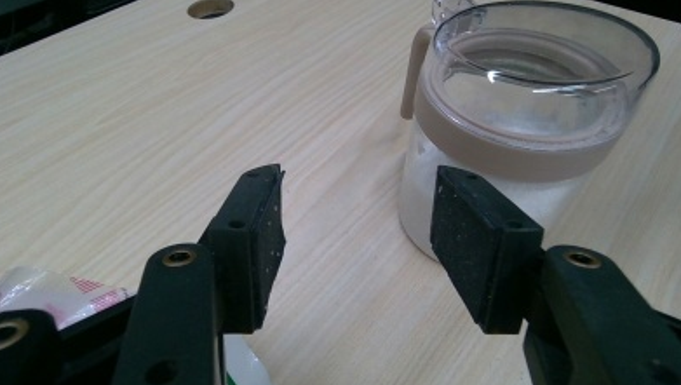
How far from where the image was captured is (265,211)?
0.09 metres

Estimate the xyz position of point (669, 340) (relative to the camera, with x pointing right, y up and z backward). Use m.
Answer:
(0.047, -0.021, -0.054)

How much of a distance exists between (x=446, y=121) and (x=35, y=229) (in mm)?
245

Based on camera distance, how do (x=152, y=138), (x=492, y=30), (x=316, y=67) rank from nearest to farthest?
1. (x=492, y=30)
2. (x=152, y=138)
3. (x=316, y=67)

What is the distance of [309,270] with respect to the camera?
0.20 m

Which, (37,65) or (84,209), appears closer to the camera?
(84,209)

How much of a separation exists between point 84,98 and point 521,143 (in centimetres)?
32.8

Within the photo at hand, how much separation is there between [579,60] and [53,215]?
0.30 m

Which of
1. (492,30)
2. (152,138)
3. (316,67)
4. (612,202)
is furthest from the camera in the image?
(316,67)

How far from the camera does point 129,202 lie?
0.23m

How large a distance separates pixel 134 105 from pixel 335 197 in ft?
0.61

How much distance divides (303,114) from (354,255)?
12.5cm

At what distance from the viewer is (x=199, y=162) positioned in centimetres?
25.5

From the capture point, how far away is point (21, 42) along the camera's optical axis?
1.47 metres

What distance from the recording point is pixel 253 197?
0.09 metres

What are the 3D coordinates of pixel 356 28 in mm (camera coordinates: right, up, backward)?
(15, 157, -362)

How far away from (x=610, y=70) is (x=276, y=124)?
0.655ft

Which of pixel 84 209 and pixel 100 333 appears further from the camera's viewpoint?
pixel 84 209

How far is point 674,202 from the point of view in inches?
8.92

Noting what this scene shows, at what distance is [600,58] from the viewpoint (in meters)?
0.16

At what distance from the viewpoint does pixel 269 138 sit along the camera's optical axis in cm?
26.9

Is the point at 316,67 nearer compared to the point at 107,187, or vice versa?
the point at 107,187

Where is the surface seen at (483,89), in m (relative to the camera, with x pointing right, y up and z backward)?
(0.053, 0.038, -0.142)
